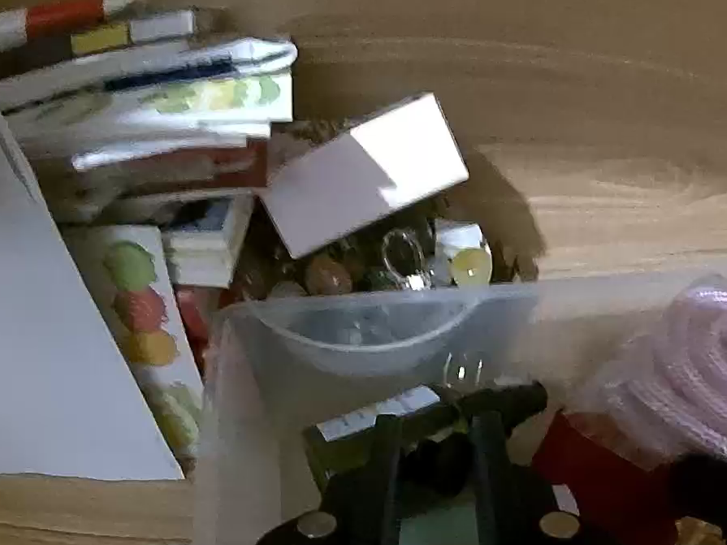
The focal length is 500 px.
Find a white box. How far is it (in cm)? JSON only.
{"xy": [369, 176], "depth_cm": 17.2}
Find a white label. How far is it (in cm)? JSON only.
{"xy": [361, 424], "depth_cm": 16.0}
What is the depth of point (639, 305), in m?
0.19
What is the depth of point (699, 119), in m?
0.26
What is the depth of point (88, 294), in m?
0.11
